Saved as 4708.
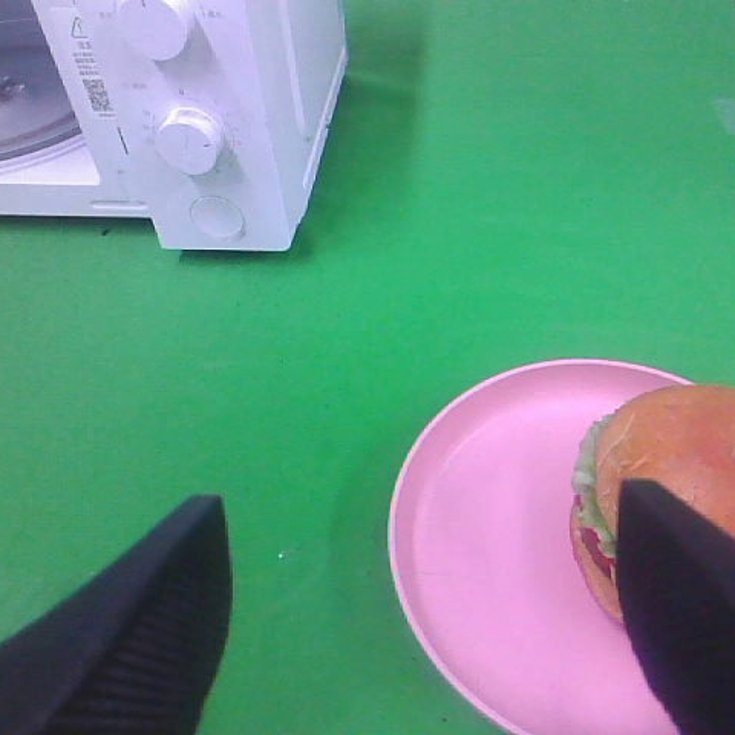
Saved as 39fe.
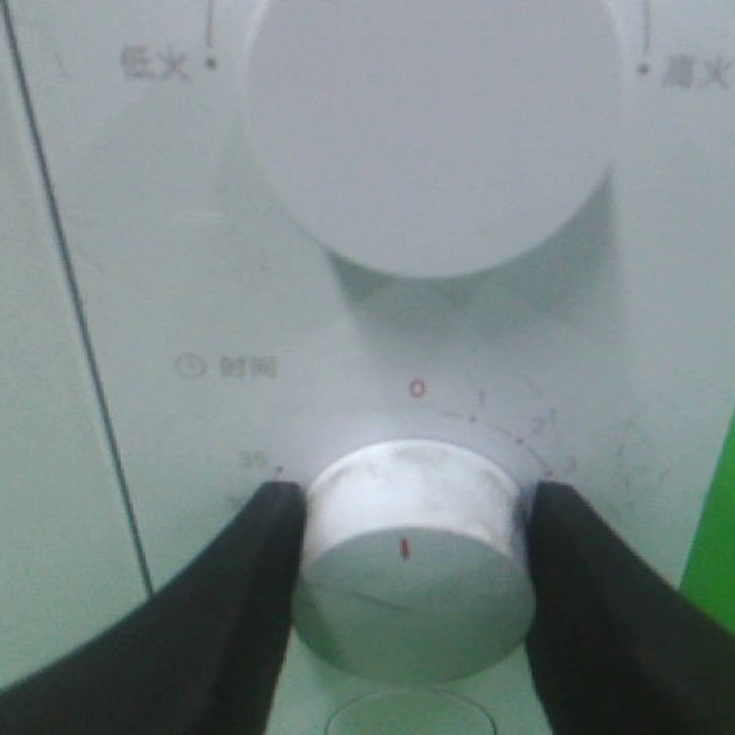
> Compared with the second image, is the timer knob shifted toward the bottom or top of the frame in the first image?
top
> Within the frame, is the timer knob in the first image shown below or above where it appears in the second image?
above
